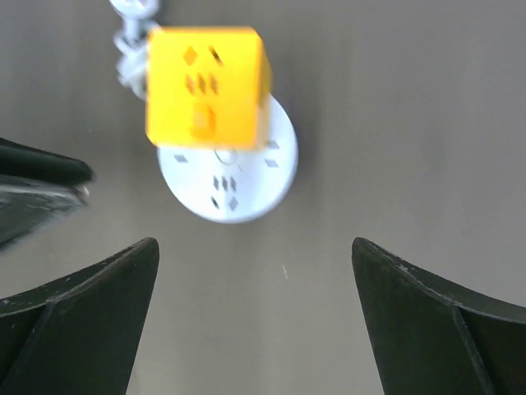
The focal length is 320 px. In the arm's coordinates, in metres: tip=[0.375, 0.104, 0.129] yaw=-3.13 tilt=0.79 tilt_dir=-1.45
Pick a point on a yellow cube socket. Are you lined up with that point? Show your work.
Yellow cube socket: at (209, 73)
Going straight down, the gripper lands at: (271, 213)
Error right in the picture ≈ -0.027 m
Error up in the picture ≈ 0.083 m
Picture right, in the arm's axes = (cos(yaw), sin(yaw)) = (cos(-3.13), sin(-3.13)) = (-1.000, -0.012)
Picture up, in the arm's axes = (-sin(yaw), cos(yaw)) = (0.012, -1.000)
Move = error right * picture right + error up * picture up = -0.027 * (-1.000, -0.012) + 0.083 * (0.012, -1.000) = (0.028, -0.083) m
Goal = tip + move = (0.375, 0.104) + (0.028, -0.083) = (0.403, 0.021) m
Length of the move = sqrt(0.028^2 + (-0.083)^2) = 0.088 m
Lined up (within 0.02 m)? 0.088 >= 0.02, so no
